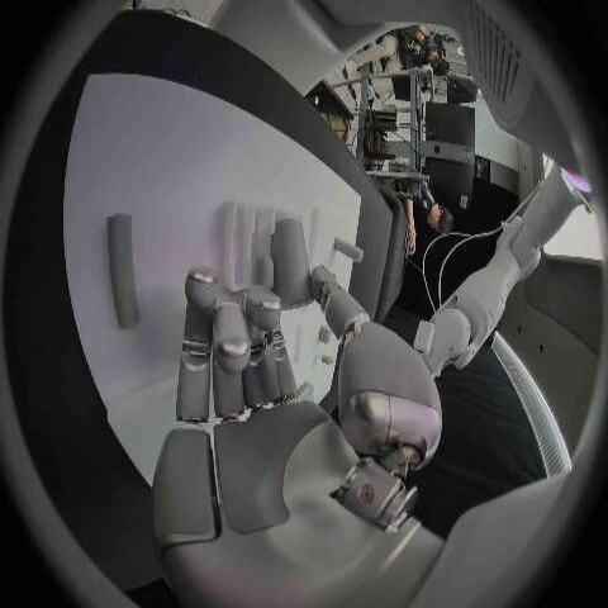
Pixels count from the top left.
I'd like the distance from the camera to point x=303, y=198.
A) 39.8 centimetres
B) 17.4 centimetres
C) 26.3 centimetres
B
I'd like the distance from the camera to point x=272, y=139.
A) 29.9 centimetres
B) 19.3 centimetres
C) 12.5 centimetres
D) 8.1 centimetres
C
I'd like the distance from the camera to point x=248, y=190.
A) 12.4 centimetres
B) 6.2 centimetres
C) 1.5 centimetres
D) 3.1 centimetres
A
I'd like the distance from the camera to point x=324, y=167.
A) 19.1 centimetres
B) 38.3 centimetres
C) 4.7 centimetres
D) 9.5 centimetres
A
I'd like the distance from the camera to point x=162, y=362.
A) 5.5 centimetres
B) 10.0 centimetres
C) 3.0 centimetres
B
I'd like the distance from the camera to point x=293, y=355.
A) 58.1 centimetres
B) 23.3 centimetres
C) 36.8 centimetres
B
